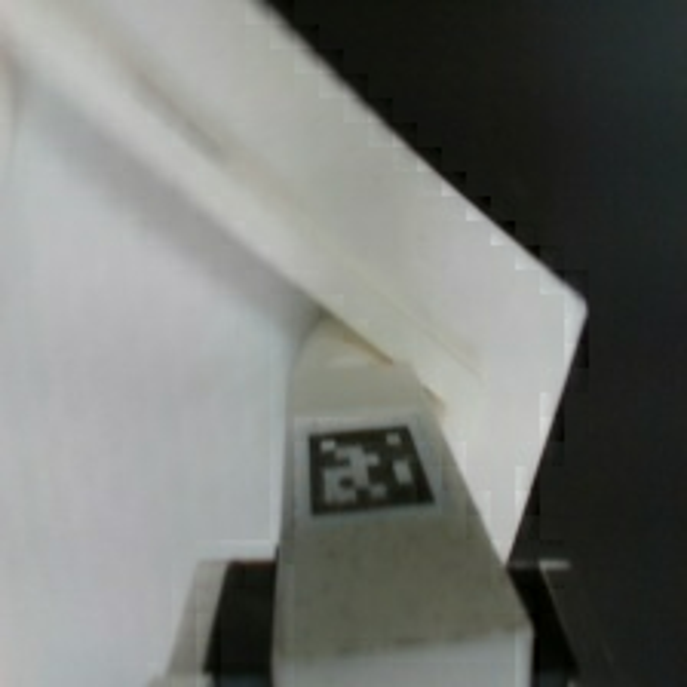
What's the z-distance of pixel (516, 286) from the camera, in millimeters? 119 mm.
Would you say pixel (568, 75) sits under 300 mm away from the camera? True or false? True.
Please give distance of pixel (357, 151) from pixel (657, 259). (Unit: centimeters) 10.0 cm.
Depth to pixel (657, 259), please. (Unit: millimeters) 149 mm.
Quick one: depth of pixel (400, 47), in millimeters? 137 mm.
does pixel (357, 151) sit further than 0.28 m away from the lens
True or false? False.
